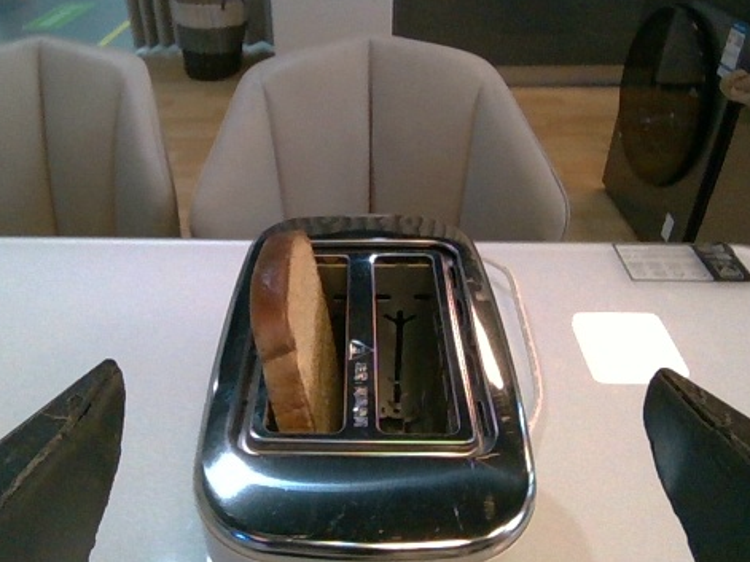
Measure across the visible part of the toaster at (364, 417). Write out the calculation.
Real size ≈ 14.9 cm
Edges: (203, 417), (524, 417)
Size in pixels = 524 − 203 = 321 px
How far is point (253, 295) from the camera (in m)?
0.301
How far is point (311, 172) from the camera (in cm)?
89.4
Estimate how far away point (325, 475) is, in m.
0.264
